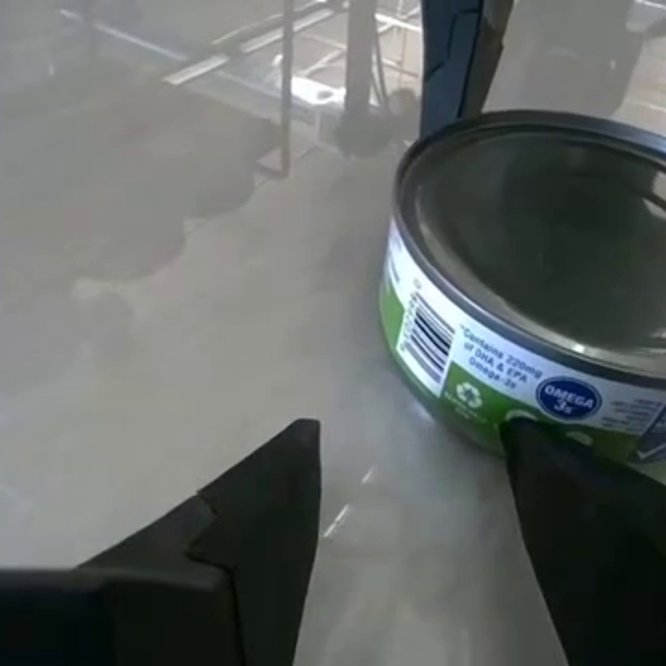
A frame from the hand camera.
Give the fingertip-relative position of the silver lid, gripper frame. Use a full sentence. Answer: Measured from the fingertips in the gripper frame, the silver lid lies 37 millimetres to the right, 33 millimetres up and 6 millimetres forward.
